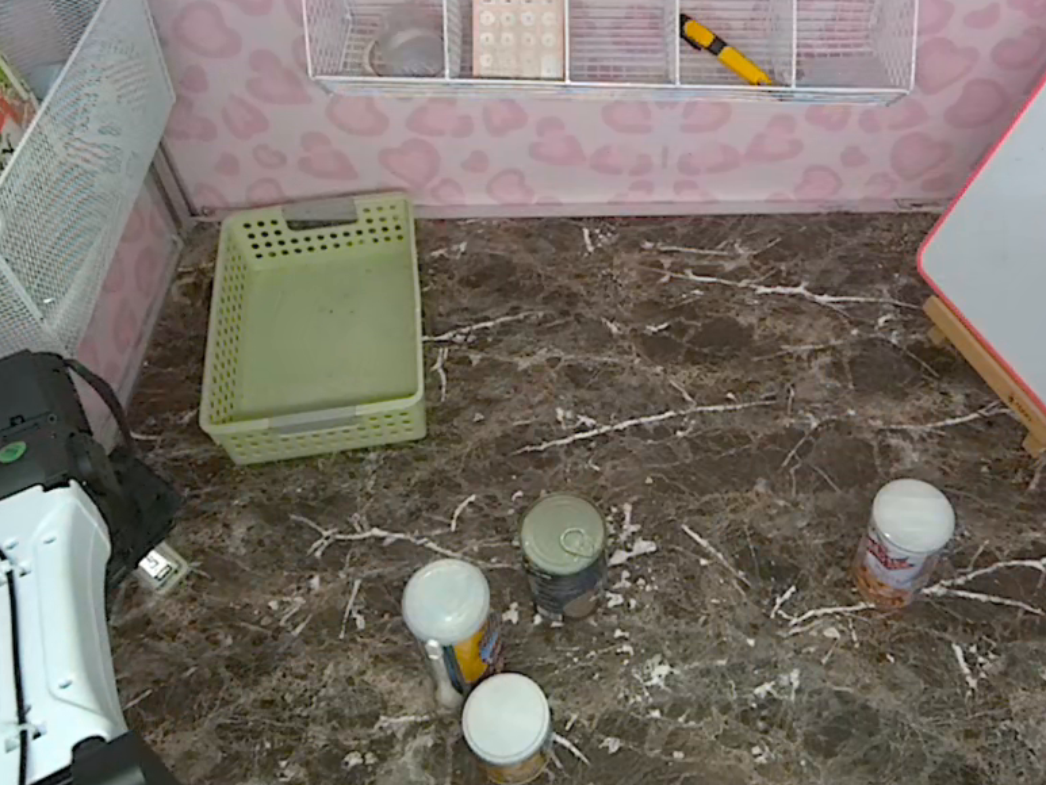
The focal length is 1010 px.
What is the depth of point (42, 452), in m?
0.56
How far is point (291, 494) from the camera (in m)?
1.00
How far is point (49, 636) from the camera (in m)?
0.47
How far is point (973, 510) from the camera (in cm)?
97.8
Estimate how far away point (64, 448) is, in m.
0.56
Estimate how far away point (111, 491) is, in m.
0.61
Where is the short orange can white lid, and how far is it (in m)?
(506, 715), 0.787 m
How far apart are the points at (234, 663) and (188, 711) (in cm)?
5.0
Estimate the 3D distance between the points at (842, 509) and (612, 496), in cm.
22.3
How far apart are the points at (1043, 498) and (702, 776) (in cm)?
42.8
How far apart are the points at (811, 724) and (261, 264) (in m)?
0.77
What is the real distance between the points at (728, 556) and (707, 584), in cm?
3.4
